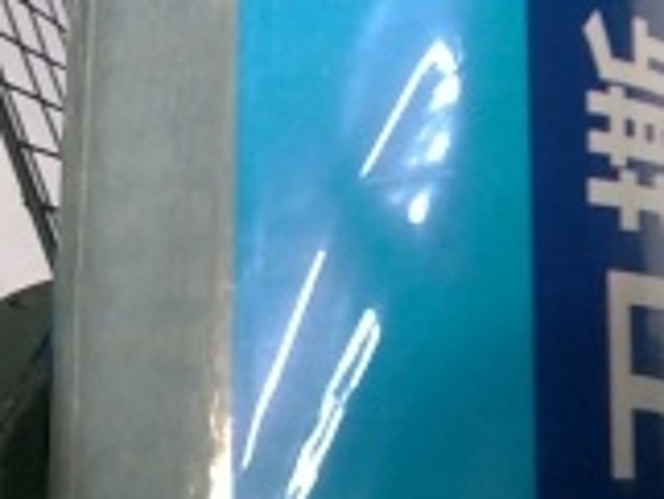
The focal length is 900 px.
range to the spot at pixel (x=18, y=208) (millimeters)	248
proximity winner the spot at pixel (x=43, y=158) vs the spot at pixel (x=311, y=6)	spot at pixel (x=311, y=6)
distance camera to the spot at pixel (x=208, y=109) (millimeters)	65
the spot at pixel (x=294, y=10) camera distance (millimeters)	64
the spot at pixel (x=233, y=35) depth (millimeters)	65
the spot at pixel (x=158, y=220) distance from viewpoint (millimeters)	65
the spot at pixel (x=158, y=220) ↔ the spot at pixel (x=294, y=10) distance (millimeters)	18
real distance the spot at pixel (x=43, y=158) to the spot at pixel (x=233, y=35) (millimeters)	115
